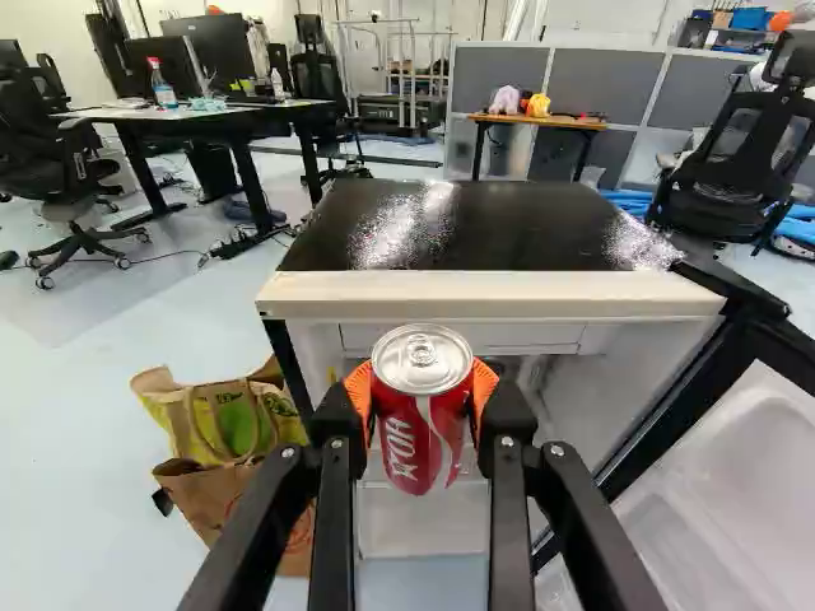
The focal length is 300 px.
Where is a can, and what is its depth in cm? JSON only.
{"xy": [423, 362], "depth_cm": 17.3}
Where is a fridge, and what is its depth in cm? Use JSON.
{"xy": [652, 359], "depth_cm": 35.1}
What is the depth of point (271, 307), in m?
0.262
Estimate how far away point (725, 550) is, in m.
0.269
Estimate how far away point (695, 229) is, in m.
1.521
